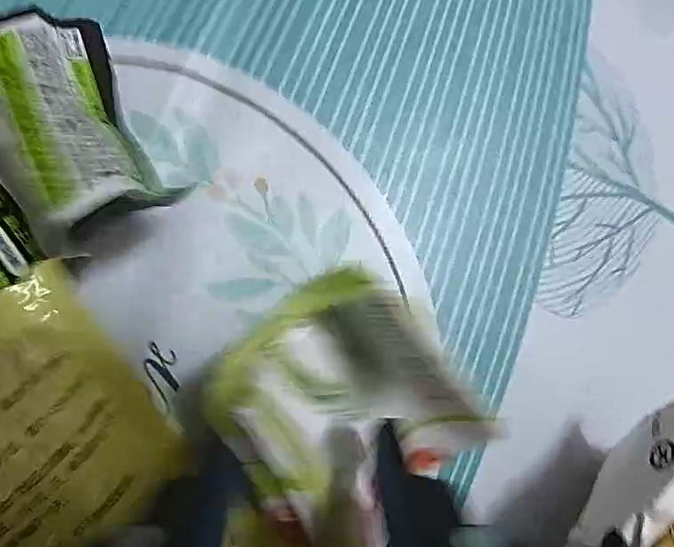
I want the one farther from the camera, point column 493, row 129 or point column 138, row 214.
point column 493, row 129
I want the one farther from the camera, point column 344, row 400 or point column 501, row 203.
point column 501, row 203
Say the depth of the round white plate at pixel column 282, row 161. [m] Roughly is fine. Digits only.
0.13
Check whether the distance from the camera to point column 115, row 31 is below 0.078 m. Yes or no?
No.
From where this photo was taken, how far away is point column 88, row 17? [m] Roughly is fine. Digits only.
0.12
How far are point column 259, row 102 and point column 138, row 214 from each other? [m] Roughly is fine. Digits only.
0.04
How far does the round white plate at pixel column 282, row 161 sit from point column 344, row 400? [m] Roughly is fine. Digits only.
0.06
